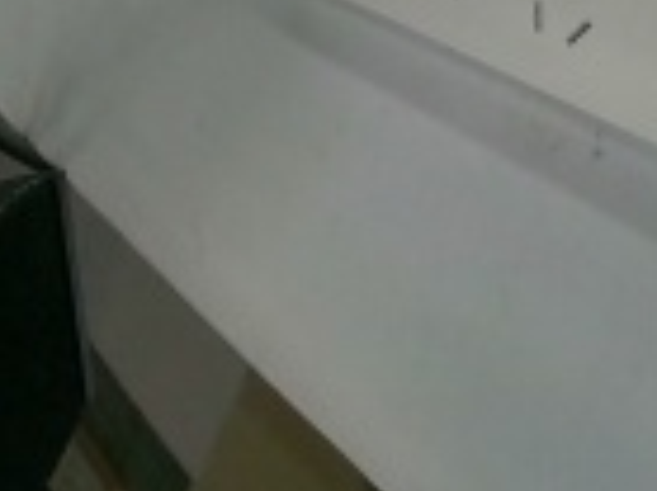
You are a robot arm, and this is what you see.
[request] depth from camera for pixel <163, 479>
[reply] The depth of pixel <163, 479> is 172.8 cm.
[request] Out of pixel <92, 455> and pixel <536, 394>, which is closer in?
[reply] Pixel <92, 455> and pixel <536, 394> differ in depth, and the closer of them is pixel <536, 394>.
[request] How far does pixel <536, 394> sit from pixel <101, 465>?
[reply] The vector from pixel <101, 465> to pixel <536, 394> has a length of 162.9 cm.
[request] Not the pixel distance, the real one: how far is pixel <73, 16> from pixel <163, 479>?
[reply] The estimated distance from pixel <163, 479> to pixel <73, 16> is 134.1 cm.
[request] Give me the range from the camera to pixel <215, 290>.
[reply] Pixel <215, 290> is at a depth of 38.6 cm.
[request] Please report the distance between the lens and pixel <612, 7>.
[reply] Pixel <612, 7> is at a depth of 22.9 cm.
